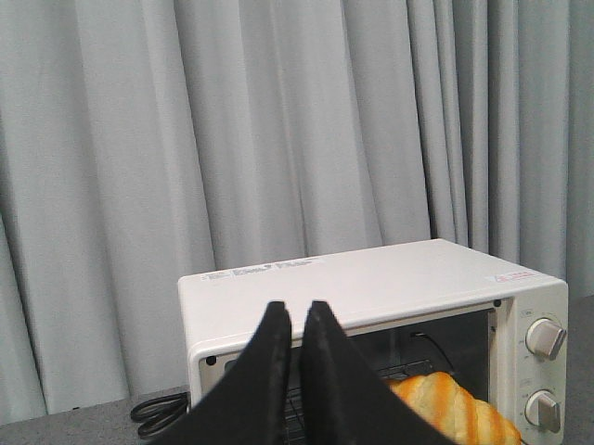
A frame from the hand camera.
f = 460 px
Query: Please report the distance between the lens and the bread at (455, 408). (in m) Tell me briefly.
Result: Roughly 0.398 m.
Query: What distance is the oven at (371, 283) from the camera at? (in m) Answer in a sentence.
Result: That's 0.466 m.
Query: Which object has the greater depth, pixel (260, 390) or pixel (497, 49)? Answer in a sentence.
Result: It's pixel (497, 49).
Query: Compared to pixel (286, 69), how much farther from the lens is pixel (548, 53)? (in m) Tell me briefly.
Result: 0.141 m.
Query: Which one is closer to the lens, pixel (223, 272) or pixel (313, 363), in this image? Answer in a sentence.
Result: That's pixel (313, 363).
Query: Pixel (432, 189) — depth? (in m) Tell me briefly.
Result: 0.817 m, roughly.
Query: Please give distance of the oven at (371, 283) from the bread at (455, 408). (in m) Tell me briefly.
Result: Just about 0.132 m.
